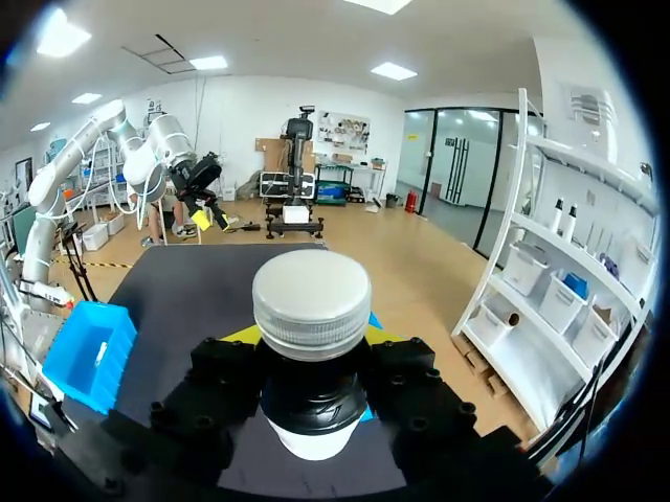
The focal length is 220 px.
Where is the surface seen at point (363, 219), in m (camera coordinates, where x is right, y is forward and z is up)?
(0.670, 3.593, 0.425)

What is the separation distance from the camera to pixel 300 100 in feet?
12.118

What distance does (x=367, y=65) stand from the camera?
2.652 m

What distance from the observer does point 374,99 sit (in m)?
3.955

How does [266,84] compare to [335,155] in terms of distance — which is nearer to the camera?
[266,84]

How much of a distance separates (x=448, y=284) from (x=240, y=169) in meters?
4.029

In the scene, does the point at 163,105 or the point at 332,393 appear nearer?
the point at 332,393

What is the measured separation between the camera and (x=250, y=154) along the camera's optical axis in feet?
12.894

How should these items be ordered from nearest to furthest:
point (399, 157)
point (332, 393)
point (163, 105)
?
point (332, 393) → point (163, 105) → point (399, 157)

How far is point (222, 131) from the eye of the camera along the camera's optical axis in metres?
3.575

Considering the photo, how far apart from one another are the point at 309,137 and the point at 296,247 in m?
2.038

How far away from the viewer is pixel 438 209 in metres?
3.739

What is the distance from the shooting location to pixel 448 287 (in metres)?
2.027

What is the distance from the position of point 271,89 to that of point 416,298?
14.051ft

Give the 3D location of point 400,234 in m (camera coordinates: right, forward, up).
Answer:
(1.154, 3.171, 0.151)

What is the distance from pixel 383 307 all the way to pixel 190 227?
7.944 feet

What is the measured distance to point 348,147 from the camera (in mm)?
4363
